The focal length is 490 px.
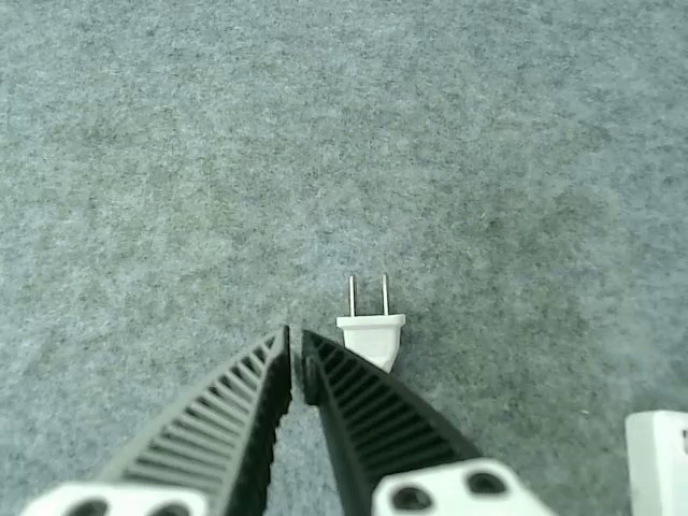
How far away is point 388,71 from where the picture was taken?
0.21m

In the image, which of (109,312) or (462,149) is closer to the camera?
(109,312)

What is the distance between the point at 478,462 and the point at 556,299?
4.65 inches

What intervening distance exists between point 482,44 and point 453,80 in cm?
2.4

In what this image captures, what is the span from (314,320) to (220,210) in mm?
58

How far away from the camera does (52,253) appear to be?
0.618 ft

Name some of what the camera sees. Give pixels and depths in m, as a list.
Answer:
- thin prongs [352, 297]: 0.175 m

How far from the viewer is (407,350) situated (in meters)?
0.17

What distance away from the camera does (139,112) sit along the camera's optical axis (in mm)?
210

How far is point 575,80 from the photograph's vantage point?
0.21 metres

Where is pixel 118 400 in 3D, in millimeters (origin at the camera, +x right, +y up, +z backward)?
(-73, -51, -168)

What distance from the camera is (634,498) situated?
153mm

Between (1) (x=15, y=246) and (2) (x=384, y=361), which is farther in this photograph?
(1) (x=15, y=246)

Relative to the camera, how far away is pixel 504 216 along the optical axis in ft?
0.62

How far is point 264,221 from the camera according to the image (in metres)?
0.19

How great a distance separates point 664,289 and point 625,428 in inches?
2.10

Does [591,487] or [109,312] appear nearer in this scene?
[591,487]

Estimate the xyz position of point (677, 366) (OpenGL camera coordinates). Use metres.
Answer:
(0.120, -0.040, -0.170)
